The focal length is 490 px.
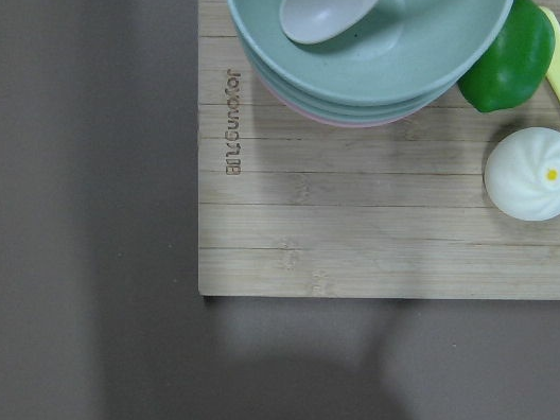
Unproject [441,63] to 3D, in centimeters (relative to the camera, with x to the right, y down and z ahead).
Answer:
(7.9, -7.2, 23.9)

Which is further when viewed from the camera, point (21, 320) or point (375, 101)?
point (21, 320)

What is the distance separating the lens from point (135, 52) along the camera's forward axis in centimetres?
35.0

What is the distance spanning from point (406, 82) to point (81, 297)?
0.882ft

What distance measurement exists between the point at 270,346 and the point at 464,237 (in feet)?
0.513

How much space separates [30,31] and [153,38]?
0.287 feet

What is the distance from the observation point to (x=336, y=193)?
33.2cm

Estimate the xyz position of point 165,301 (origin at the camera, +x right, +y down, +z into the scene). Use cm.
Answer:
(-8.2, 6.6, 35.7)

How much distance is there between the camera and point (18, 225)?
0.359 metres

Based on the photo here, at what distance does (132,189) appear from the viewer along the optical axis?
35.4cm

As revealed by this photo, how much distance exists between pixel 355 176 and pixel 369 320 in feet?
0.345

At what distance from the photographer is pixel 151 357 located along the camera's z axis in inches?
14.13

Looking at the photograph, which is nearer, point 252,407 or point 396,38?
point 396,38

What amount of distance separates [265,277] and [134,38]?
191 millimetres

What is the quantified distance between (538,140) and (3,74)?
0.363 meters

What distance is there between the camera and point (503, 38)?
0.276 metres

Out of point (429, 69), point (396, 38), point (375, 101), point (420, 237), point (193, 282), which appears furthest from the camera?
point (193, 282)

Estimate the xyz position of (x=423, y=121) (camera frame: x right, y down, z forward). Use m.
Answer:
(0.097, -0.060, 0.327)

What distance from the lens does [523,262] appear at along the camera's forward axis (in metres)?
0.330

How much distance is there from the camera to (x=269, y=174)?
33.3 centimetres

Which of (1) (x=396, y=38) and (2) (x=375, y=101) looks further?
(1) (x=396, y=38)

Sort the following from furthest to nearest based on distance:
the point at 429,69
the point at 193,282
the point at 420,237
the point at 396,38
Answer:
the point at 193,282 → the point at 420,237 → the point at 396,38 → the point at 429,69

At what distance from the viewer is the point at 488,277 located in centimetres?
33.1
